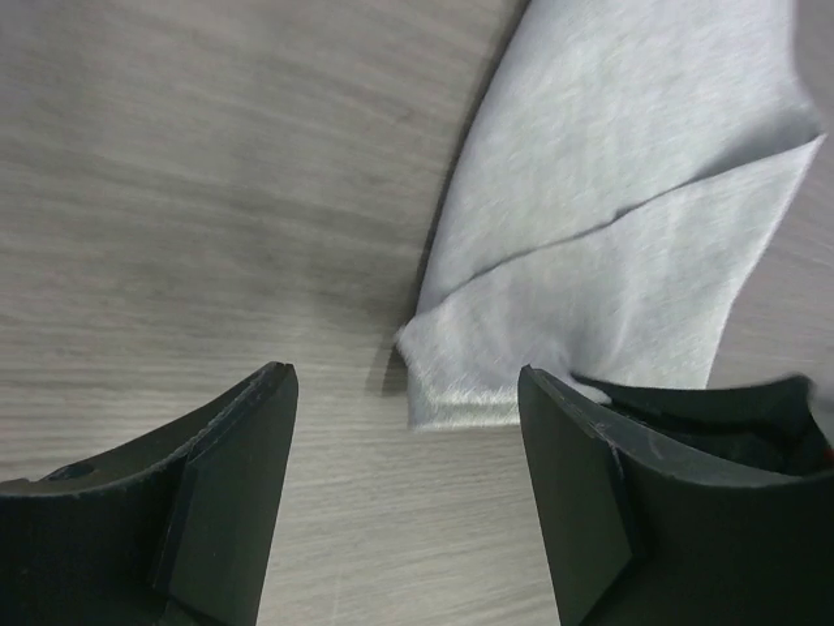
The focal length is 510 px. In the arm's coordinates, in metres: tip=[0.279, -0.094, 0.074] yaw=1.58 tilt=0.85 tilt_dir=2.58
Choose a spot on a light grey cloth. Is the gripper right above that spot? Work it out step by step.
Light grey cloth: pixel (644, 140)
Where the gripper would land: (326, 336)
Offset right in the image ≈ 0.179 m
Offset up in the image ≈ 0.086 m
Image right, in the arm's axes = (cos(yaw), sin(yaw)) = (cos(1.58), sin(1.58)) = (-0.009, 1.000)
Image up, in the arm's axes = (-sin(yaw), cos(yaw)) = (-1.000, -0.009)
Move = offset right × image right + offset up × image up = 0.179 × (-0.009, 1.000) + 0.086 × (-1.000, -0.009) = (-0.088, 0.178) m
New position = tip + move = (0.279, -0.094) + (-0.088, 0.178) = (0.191, 0.084) m
Distance to move = √((-0.088)² + 0.178²) = 0.199 m
Lined up (within 0.02 m)? 0.199 ≥ 0.02, so no
